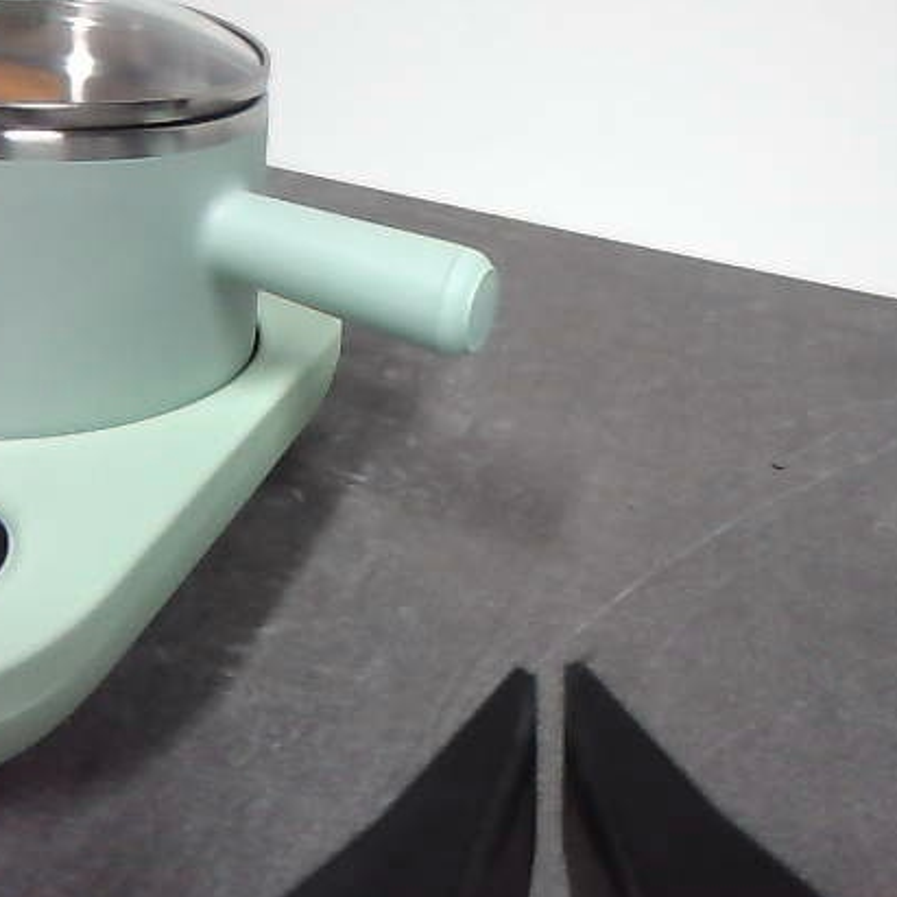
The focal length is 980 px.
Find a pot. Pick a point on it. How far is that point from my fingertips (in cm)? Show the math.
Where the fingertips would meet: at (553, 699), depth ≈ 12.3 cm
Pot: at (60, 238), depth ≈ 25.5 cm
Forward = object depth − fingertip depth = 25.5 − 12.3 = 13.2 cm
Right of the fingertips ≈ -12.6 cm
Down from the fingertips ≈ -8.8 cm
Straight-line distance = √(forward² + right² + down²) = √(13.2² + (-12.6)² + (-8.8)²) = 20.3 cm
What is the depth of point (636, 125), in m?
0.68
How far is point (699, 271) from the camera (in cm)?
69.0
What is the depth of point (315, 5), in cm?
67.0
